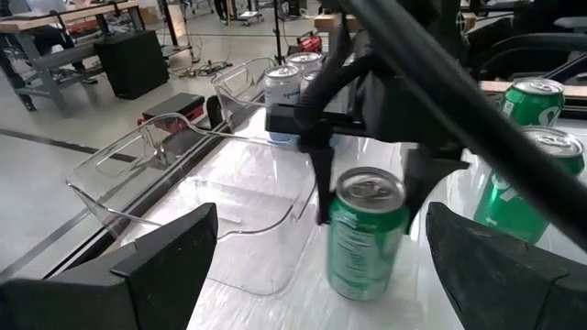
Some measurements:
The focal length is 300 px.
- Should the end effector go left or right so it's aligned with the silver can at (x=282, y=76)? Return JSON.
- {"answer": "left"}
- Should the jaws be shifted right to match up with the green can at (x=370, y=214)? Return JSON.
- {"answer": true}
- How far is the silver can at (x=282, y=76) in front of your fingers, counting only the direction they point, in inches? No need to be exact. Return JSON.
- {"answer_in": 15}
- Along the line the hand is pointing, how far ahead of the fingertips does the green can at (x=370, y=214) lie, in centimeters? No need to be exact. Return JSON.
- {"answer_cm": 9}
